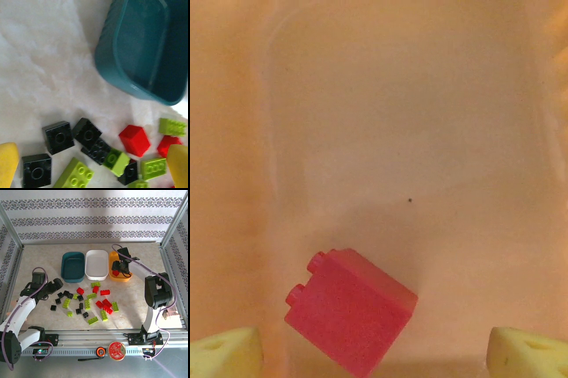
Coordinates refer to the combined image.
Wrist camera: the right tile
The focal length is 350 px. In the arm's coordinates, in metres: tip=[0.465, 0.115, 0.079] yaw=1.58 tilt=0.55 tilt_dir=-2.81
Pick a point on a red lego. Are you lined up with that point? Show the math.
Red lego: at (348, 313)
Going straight down, the gripper lands at: (390, 319)
Error right in the image ≈ -0.016 m
Error up in the image ≈ 0.002 m
Image right, in the arm's axes = (cos(yaw), sin(yaw)) = (cos(1.58), sin(1.58)) = (-0.009, 1.000)
Image up, in the arm's axes = (-sin(yaw), cos(yaw)) = (-1.000, -0.009)
Move = error right × image right + error up × image up = -0.016 × (-0.009, 1.000) + 0.002 × (-1.000, -0.009) = (-0.002, -0.016) m
New position = tip + move = (0.465, 0.115) + (-0.002, -0.016) = (0.463, 0.099) m
Distance to move = √((-0.002)² + (-0.016)²) = 0.016 m
Lined up (within 0.02 m)? 0.016 < 0.02, so yes
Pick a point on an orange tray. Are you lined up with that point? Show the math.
Orange tray: at (427, 132)
Going straight down, the gripper lands at: (390, 319)
Error right in the image ≈ 0.012 m
Error up in the image ≈ 0.076 m
Image right, in the arm's axes = (cos(yaw), sin(yaw)) = (cos(1.58), sin(1.58)) = (-0.009, 1.000)
Image up, in the arm's axes = (-sin(yaw), cos(yaw)) = (-1.000, -0.009)
Move = error right × image right + error up × image up = 0.012 × (-0.009, 1.000) + 0.076 × (-1.000, -0.009) = (-0.076, 0.011) m
New position = tip + move = (0.465, 0.115) + (-0.076, 0.011) = (0.389, 0.126) m
Distance to move = √((-0.076)² + 0.011²) = 0.077 m
Lined up (within 0.02 m)? 0.077 ≥ 0.02, so no
